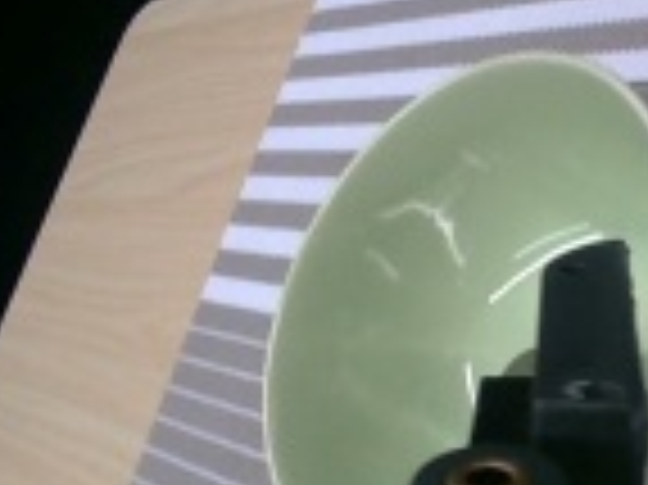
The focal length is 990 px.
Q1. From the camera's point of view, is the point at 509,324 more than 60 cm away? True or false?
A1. False.

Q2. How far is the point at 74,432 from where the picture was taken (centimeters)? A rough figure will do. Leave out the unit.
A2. 47

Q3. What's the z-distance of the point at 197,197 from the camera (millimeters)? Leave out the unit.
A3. 467

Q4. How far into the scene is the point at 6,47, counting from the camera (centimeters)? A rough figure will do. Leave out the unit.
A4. 122

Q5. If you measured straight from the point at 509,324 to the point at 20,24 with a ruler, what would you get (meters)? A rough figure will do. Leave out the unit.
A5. 1.07

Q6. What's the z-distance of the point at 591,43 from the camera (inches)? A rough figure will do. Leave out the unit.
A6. 12

